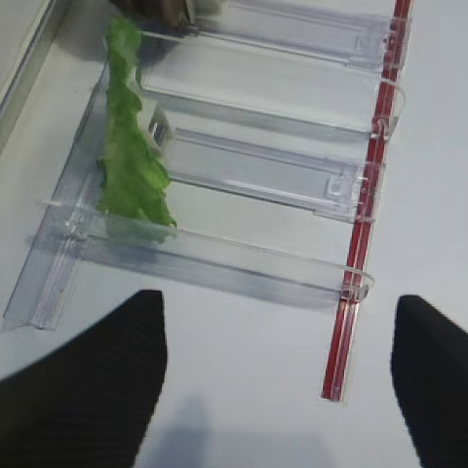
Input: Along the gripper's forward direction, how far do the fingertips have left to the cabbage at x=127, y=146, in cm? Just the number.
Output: 11.2
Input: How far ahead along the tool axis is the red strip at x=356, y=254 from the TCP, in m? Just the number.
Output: 0.151
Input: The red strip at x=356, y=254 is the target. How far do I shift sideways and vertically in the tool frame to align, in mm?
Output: 43 right, 56 down
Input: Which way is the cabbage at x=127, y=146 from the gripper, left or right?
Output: left
